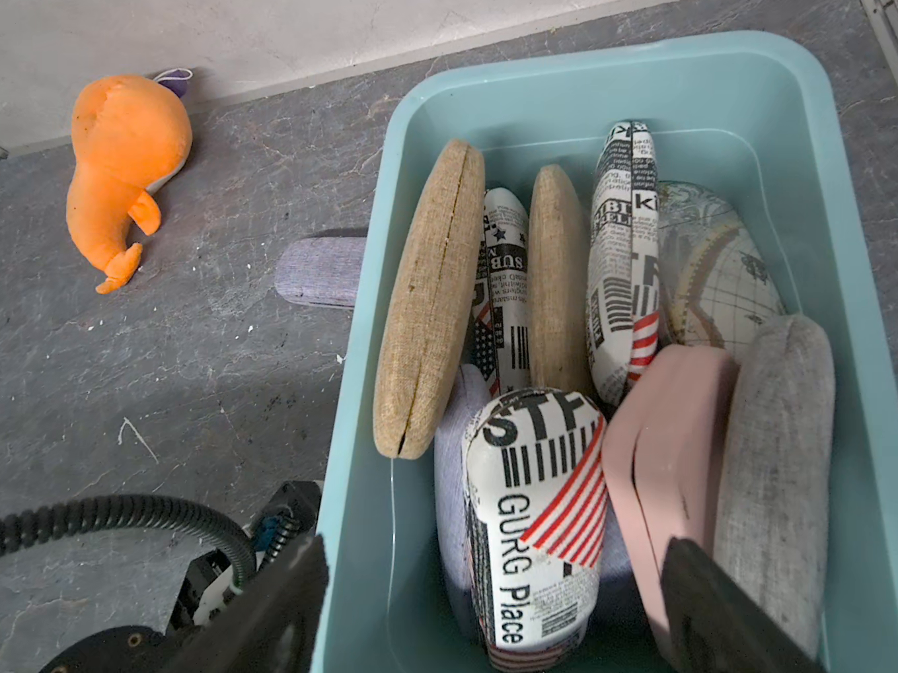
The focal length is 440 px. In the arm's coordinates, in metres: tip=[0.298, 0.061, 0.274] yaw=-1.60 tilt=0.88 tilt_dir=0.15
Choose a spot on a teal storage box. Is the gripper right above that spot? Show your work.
Teal storage box: pixel (731, 98)
Going straight down, the gripper lands at: (545, 533)
Gap right in the image ≈ 0.107 m
Gap up in the image ≈ 0.204 m
Image right, in the arm's axes = (cos(yaw), sin(yaw)) = (cos(-1.60), sin(-1.60)) = (-0.029, -1.000)
Image up, in the arm's axes = (-sin(yaw), cos(yaw)) = (1.000, -0.029)
Move = gap right × image right + gap up × image up = 0.107 × (-0.029, -1.000) + 0.204 × (1.000, -0.029) = (0.201, -0.113) m
New position = tip + move = (0.298, 0.061) + (0.201, -0.113) = (0.499, -0.052) m
Length of the move = √(0.201² + (-0.113)²) = 0.231 m
Lined up (within 0.02 m)? 0.231 ≥ 0.02, so no
